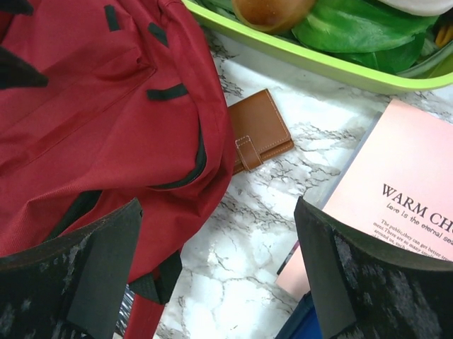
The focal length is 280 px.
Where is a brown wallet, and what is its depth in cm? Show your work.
Position in the image: (258, 138)
Endpoints: (237, 102), (265, 160)
Apparent size = √((265 − 237)² + (160 − 102)²) = 64 px
Physical size ≈ 7.8 cm
Depth = focal length × physical size ÷ apparent size = 280 × 7.8 ÷ 64 = 34.1 cm
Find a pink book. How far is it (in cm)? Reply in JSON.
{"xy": [396, 198], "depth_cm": 25.7}
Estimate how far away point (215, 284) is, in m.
0.330
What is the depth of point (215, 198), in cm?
26.8
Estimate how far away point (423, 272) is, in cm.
5.1
